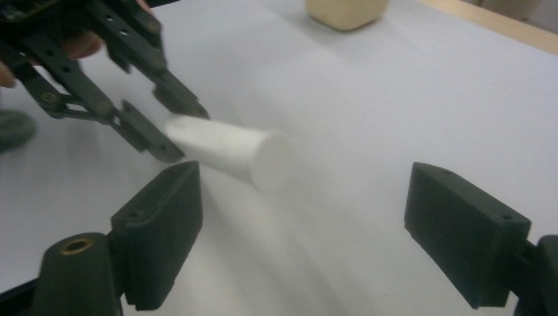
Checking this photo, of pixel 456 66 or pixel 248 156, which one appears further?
pixel 456 66

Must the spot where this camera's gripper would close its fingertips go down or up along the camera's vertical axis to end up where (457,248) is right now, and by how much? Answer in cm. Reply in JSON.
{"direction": "down", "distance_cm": 1.8}

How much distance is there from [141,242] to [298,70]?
25.5cm

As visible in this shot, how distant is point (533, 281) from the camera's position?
6.2 centimetres

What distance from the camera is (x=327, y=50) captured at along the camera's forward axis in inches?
12.18

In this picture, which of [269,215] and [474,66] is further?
[474,66]

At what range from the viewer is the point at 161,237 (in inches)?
2.72

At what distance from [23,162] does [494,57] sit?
17.34 inches

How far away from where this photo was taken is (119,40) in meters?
0.161

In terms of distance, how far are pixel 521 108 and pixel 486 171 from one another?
8.4 cm

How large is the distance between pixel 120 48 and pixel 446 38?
0.320 metres

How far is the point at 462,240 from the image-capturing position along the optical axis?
75mm

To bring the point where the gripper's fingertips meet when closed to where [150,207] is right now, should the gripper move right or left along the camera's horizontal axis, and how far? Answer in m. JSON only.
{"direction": "left", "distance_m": 0.040}

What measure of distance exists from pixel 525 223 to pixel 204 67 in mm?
292

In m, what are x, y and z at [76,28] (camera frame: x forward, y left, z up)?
(0.167, 0.118, 0.076)

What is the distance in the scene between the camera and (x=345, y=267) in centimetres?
16.6

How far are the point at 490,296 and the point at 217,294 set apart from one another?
132 millimetres

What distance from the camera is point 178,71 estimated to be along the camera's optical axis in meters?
0.299

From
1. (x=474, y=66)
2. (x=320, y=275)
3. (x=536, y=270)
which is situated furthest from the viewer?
(x=474, y=66)

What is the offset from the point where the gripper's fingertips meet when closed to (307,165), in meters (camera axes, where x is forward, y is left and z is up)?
(0.101, -0.013, 0.001)

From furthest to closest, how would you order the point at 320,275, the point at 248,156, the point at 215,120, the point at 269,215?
the point at 215,120 > the point at 269,215 > the point at 320,275 > the point at 248,156

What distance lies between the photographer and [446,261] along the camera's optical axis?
0.081 meters

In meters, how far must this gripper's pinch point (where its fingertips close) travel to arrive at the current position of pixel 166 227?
0.056

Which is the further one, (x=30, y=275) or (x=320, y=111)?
(x=320, y=111)

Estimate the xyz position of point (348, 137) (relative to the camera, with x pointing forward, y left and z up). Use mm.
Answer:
(229, -56, 16)

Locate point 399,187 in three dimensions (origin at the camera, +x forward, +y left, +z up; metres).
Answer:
(0.199, -0.084, -0.021)

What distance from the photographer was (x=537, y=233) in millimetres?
174
